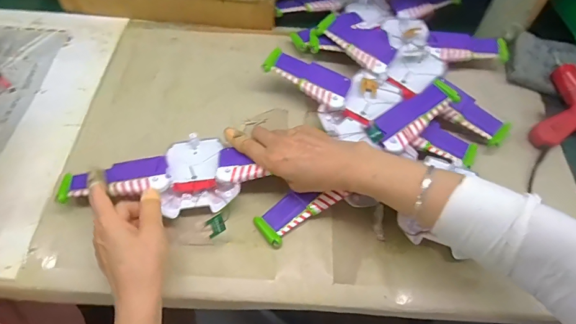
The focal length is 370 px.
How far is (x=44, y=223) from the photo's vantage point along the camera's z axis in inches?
16.39

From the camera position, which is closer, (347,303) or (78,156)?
(347,303)

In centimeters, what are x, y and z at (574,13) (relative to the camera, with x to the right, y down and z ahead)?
(47.0, -24.4, 60.3)

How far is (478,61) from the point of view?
0.558m

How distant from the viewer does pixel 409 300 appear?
38.3 cm

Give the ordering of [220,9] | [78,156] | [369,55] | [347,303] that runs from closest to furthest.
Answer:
1. [347,303]
2. [78,156]
3. [369,55]
4. [220,9]

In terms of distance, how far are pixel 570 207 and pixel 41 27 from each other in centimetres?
81.7

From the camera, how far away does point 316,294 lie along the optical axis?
1.255ft

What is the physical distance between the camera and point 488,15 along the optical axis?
0.580 m

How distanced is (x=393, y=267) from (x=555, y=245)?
0.156 m

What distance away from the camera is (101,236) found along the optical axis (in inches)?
13.51

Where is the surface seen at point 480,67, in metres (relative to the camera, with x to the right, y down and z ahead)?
(0.296, -0.144, 0.565)

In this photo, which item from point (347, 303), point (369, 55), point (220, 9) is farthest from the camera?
point (220, 9)

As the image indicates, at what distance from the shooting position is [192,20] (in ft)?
1.978

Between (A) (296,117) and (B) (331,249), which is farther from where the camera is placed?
(A) (296,117)

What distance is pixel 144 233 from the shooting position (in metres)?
0.353

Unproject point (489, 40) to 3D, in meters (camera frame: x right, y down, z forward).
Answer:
(0.311, -0.188, 0.567)

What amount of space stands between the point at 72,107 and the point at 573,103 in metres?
0.697

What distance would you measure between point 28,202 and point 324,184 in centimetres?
34.4

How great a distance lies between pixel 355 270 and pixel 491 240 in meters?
0.141

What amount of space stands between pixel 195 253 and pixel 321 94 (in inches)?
9.97

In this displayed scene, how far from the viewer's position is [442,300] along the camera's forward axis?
0.388 meters

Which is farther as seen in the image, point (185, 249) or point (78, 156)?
point (78, 156)
